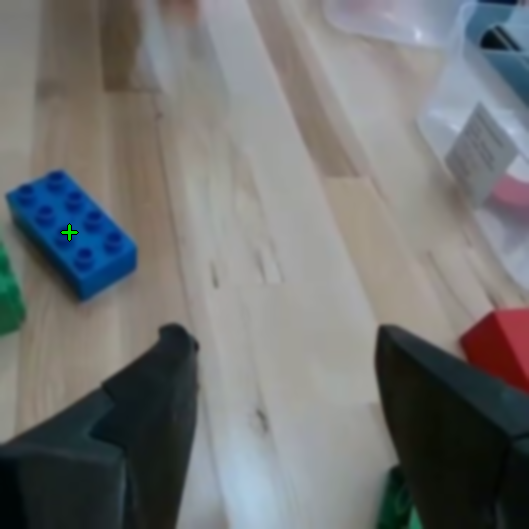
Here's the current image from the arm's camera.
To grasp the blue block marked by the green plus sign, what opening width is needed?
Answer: Looks like 3.4 cm.
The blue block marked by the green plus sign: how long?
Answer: Roughly 6.5 cm at its longest.
